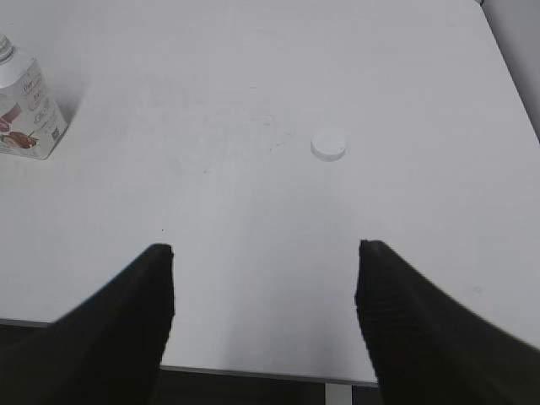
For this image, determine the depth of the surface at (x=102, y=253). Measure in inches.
14.7 in.
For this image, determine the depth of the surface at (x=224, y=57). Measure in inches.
21.7 in.
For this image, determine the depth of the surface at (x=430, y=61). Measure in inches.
22.5 in.
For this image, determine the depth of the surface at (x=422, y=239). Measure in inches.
15.8 in.
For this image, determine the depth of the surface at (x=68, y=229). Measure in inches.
15.2 in.
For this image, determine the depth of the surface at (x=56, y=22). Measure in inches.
22.7 in.
